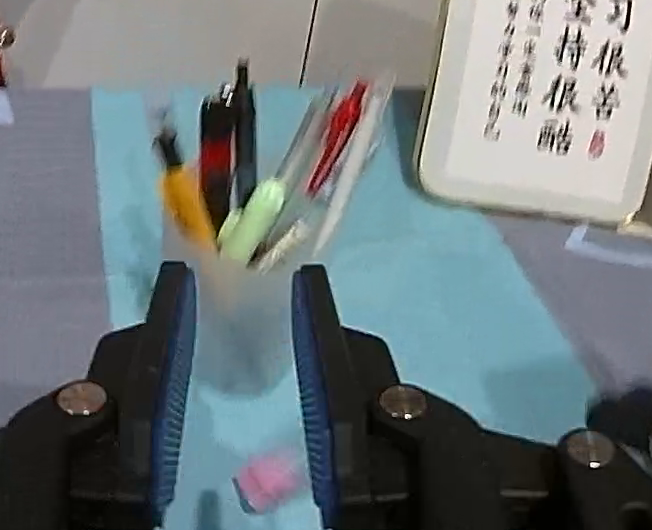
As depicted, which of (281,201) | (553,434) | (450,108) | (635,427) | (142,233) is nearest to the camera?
(635,427)

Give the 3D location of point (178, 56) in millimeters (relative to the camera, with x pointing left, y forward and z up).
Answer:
(167, 652, 234)

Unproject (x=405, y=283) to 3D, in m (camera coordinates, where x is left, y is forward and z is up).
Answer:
(-0.047, 0.363, -0.012)

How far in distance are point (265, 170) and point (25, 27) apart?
0.376 metres

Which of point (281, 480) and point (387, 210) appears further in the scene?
point (387, 210)

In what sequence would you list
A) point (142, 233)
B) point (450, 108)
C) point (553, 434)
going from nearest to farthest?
point (553, 434) < point (142, 233) < point (450, 108)

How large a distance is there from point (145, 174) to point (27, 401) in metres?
0.179

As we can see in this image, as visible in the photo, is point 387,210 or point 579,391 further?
point 387,210

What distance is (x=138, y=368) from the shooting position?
8.8 cm

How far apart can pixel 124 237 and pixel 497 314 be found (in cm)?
22.4

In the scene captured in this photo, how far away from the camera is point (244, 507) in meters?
0.251

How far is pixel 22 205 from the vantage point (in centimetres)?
33.5

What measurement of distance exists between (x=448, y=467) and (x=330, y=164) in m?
0.188

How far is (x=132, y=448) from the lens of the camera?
7.5 cm

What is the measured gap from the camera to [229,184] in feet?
0.857

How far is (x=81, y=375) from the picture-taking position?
274 millimetres

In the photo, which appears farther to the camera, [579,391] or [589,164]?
[589,164]

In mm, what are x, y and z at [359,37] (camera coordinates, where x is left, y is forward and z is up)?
(-44, 700, 270)

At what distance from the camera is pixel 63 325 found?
0.949ft

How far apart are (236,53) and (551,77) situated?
0.400m

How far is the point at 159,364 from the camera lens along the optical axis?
0.294 ft

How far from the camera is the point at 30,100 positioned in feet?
1.335

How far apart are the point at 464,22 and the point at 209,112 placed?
0.713 feet
